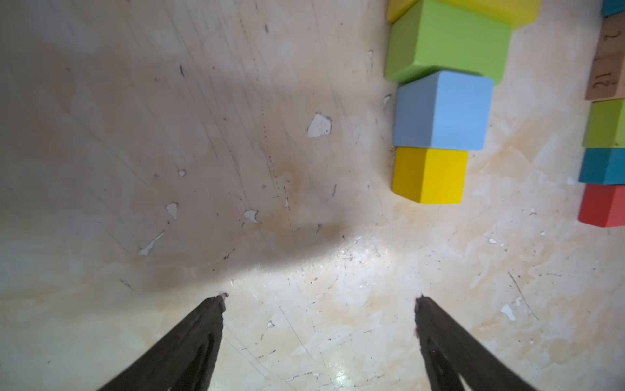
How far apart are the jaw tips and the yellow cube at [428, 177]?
7.8 cm
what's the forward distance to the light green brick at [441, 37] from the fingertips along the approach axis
4.6 cm
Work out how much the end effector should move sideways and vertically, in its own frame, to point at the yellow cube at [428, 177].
right by 5.4 cm, up by 4.5 cm
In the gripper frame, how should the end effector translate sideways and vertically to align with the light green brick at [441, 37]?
right by 5.4 cm, up by 9.9 cm
